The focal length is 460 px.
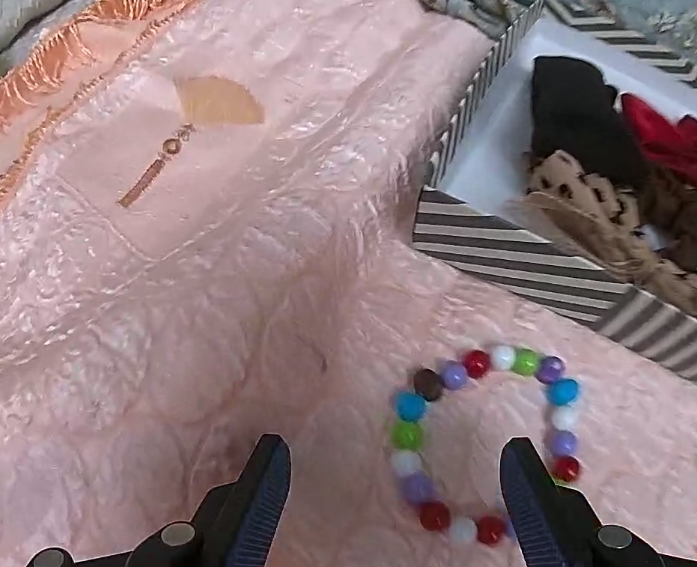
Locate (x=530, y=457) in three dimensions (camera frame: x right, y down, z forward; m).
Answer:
(0.043, 0.041, 0.098)

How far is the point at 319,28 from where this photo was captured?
27.3 cm

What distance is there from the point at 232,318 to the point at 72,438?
0.197ft

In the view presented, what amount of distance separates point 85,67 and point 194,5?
3.57 inches

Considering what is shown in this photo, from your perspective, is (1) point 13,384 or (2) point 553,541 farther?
(1) point 13,384

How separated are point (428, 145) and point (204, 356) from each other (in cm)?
13.1

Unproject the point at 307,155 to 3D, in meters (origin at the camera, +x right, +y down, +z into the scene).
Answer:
(-0.017, -0.051, 0.181)

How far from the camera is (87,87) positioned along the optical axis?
0.805ft

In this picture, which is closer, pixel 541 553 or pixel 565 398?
pixel 541 553

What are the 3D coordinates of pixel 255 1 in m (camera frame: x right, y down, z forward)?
(-0.071, -0.205, 0.286)

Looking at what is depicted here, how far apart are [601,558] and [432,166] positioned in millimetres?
128

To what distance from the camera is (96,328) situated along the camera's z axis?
12.9cm

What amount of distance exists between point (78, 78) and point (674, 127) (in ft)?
1.200

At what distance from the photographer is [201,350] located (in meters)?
0.124

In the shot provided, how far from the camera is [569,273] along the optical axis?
141 millimetres

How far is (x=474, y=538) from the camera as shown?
0.395 ft

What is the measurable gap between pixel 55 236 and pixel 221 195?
8.5 centimetres

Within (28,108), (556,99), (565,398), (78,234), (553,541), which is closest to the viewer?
(553,541)

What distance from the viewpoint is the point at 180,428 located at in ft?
0.381

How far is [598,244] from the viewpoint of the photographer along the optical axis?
160 mm

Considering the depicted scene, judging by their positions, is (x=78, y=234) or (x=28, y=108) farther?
(x=28, y=108)

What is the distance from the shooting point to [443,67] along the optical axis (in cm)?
22.8

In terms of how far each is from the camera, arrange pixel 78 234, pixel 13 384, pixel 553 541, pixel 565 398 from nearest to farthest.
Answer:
1. pixel 553 541
2. pixel 13 384
3. pixel 565 398
4. pixel 78 234
